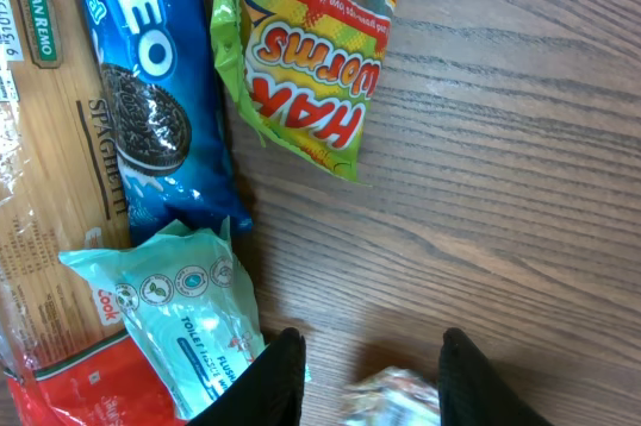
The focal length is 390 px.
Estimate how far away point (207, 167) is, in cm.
17.6
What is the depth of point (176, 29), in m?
0.157
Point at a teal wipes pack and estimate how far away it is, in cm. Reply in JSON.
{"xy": [179, 282], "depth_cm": 17.3}
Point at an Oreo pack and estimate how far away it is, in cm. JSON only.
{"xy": [147, 31], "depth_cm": 15.0}
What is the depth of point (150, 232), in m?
0.184
